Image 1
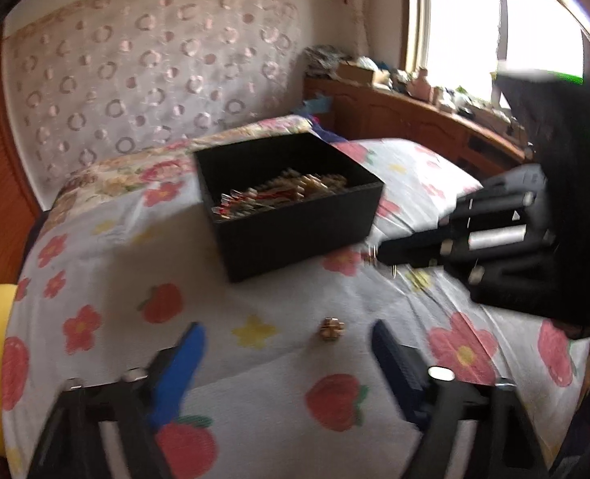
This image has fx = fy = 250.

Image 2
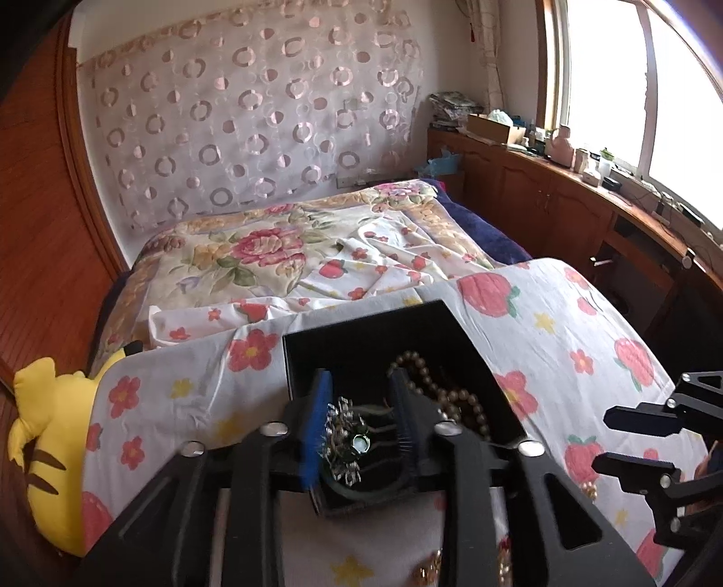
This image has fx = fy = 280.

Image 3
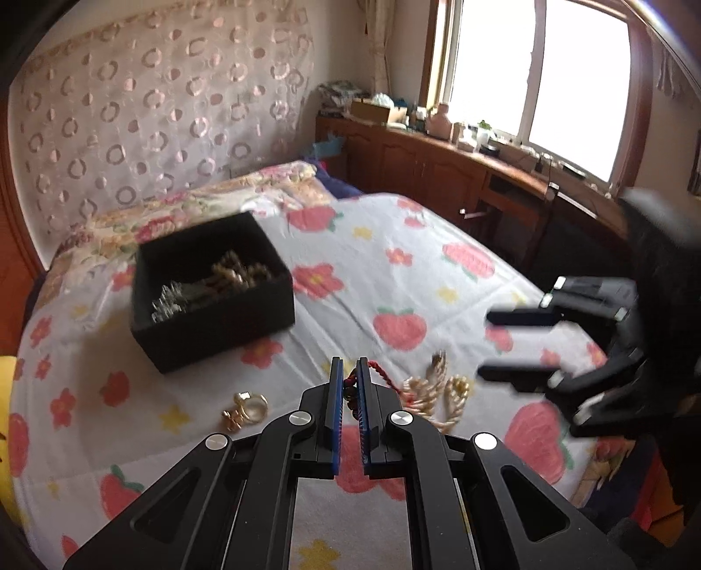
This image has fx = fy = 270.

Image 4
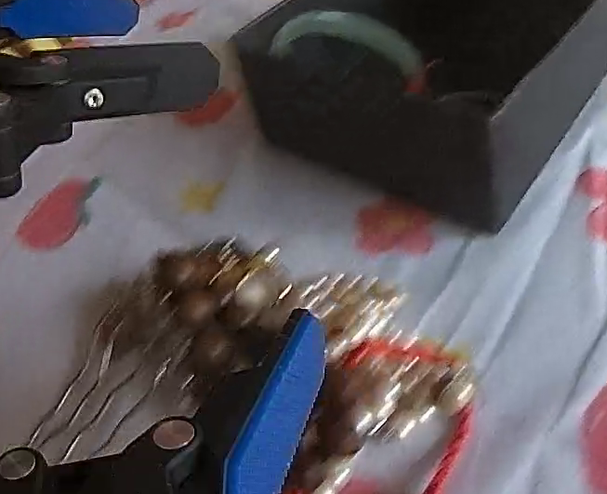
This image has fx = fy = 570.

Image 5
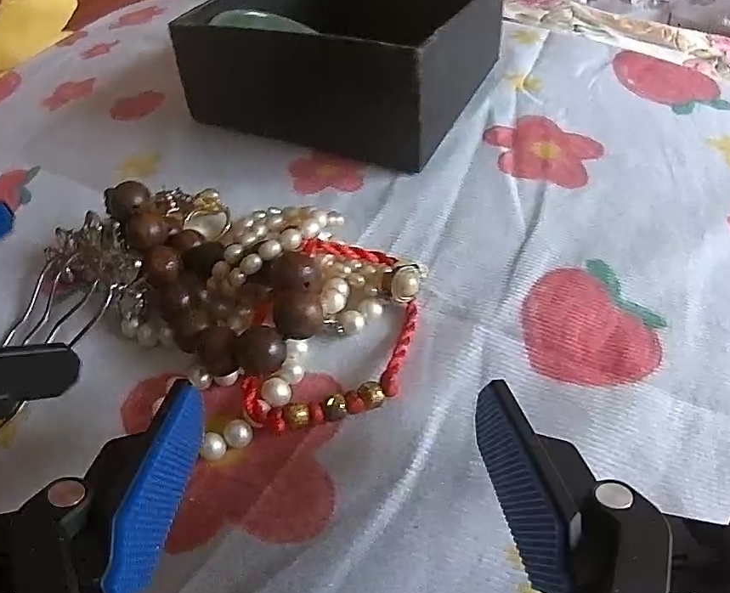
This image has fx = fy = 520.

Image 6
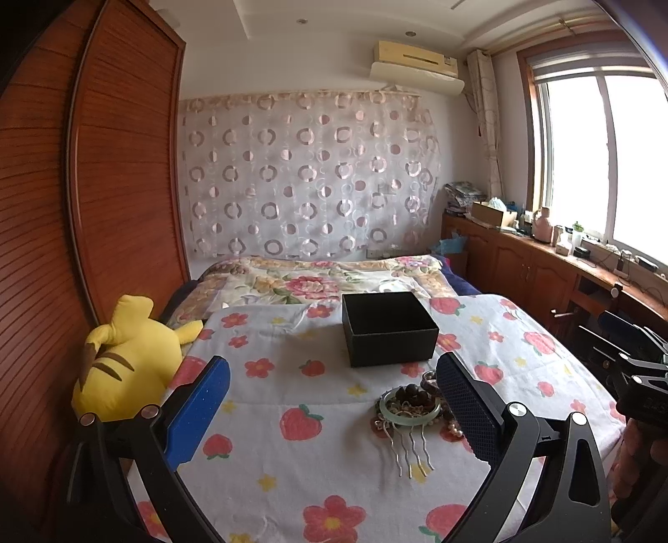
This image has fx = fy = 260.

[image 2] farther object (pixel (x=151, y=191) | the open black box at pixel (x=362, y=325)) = pixel (x=151, y=191)
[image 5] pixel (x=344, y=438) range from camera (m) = 0.14
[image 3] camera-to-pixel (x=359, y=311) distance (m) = 0.25
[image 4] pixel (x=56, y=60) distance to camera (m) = 0.12
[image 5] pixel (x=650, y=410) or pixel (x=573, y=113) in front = pixel (x=650, y=410)
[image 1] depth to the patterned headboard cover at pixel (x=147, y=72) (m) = 1.25
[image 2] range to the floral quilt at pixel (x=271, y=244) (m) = 0.94
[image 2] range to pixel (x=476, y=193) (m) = 1.58
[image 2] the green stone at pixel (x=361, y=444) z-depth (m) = 0.17
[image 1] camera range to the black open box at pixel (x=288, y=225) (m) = 0.16
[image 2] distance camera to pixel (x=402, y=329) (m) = 0.22
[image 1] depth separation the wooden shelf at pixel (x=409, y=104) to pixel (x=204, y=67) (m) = 0.26
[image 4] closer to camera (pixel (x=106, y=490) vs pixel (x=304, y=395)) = pixel (x=106, y=490)
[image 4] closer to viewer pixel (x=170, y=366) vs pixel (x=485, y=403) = pixel (x=485, y=403)
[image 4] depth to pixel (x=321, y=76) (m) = 0.20
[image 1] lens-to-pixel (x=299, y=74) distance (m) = 1.86
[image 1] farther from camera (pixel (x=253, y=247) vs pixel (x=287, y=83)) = pixel (x=287, y=83)
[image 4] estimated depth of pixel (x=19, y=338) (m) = 0.23
